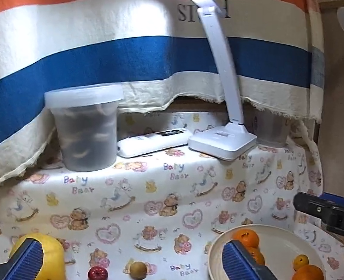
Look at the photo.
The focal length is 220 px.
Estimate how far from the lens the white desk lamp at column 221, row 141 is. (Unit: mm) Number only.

336

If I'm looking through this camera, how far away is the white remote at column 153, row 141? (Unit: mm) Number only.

336

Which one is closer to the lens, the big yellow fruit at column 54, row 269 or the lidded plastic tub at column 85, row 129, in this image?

big yellow fruit

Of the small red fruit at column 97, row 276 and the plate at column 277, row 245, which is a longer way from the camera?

plate

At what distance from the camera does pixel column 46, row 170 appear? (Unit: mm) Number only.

253

